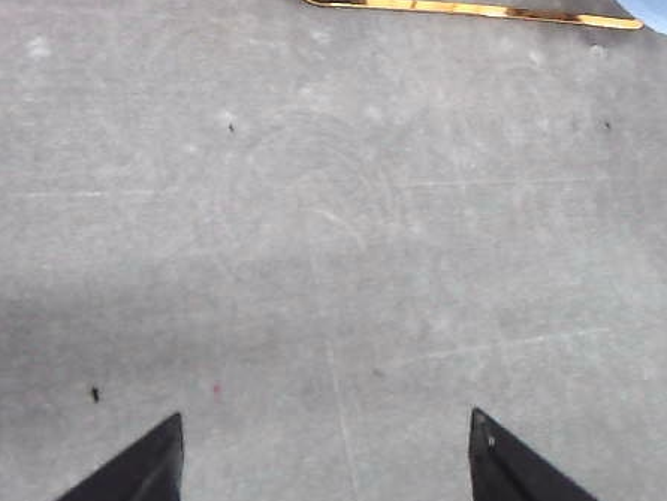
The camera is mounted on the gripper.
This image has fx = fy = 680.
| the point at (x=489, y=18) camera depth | 376 mm |
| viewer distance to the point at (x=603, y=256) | 355 mm |
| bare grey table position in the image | (x=281, y=257) |
